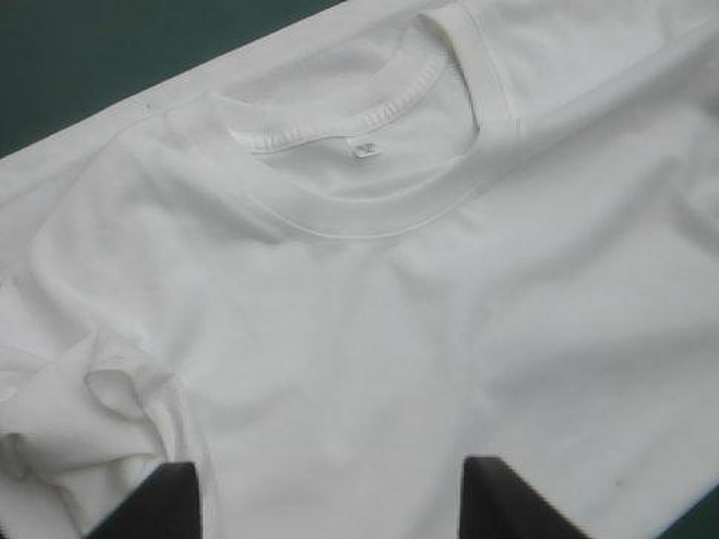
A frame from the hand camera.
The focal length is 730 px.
Moving the sleeve at pixel [63, 393] over to the T-shirt at pixel [393, 277] requires a horizontal shift in the frame to the right.
The vertical direction in the picture that takes the T-shirt at pixel [393, 277] to the sleeve at pixel [63, 393] is down.
